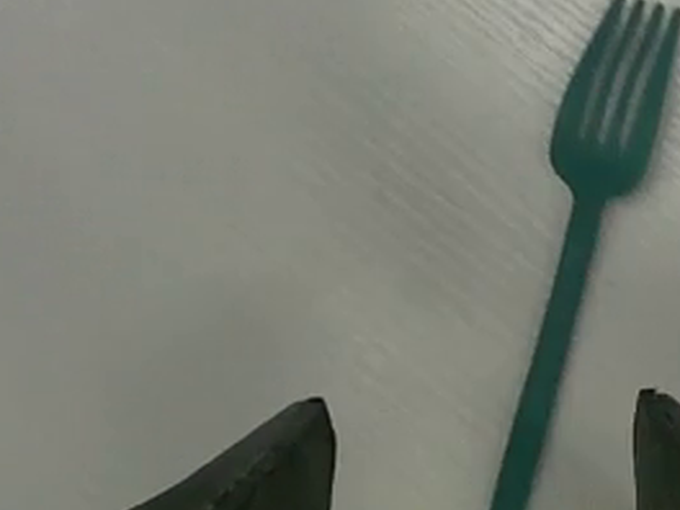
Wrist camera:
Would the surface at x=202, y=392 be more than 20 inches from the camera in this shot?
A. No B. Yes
A
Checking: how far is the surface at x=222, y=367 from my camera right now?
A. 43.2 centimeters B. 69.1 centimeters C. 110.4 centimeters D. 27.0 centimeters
D
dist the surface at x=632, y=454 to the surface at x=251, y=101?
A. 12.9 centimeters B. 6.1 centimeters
A
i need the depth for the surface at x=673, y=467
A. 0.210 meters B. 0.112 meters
B
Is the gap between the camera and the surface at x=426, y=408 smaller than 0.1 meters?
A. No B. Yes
A
